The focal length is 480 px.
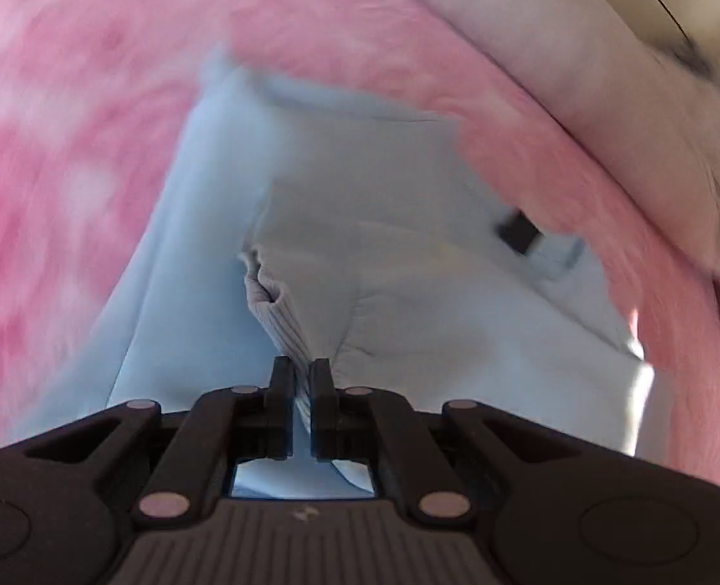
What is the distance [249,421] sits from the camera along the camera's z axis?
0.326ft

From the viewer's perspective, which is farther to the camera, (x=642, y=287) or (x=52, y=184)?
(x=642, y=287)

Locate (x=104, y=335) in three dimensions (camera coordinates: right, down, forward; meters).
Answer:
(-0.094, 0.017, 0.159)

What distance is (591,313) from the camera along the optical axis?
14.56 inches

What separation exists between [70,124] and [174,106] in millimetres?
57

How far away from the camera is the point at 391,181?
0.883 ft

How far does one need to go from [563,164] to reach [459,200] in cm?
22.0

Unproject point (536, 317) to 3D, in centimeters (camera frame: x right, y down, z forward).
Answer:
(11.8, 1.8, 30.3)

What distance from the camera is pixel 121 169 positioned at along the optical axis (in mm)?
189

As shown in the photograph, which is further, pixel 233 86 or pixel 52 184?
pixel 233 86

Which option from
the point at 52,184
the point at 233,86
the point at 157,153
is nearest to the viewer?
the point at 52,184

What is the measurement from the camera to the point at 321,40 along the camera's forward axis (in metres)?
0.310

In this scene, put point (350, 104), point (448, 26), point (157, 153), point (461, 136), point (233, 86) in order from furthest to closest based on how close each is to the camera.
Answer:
1. point (448, 26)
2. point (461, 136)
3. point (350, 104)
4. point (233, 86)
5. point (157, 153)

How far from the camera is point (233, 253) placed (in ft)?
0.639

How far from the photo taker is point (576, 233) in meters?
0.419

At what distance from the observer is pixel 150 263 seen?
0.181 metres

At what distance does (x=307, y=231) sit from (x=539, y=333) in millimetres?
172

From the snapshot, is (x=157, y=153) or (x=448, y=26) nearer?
(x=157, y=153)

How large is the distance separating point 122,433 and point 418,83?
35.1cm

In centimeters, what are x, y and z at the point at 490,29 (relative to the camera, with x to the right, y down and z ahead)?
(14.2, -26.5, 42.6)

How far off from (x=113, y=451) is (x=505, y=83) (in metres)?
0.491

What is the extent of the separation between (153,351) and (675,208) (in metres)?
0.637

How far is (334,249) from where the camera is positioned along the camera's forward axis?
0.746ft
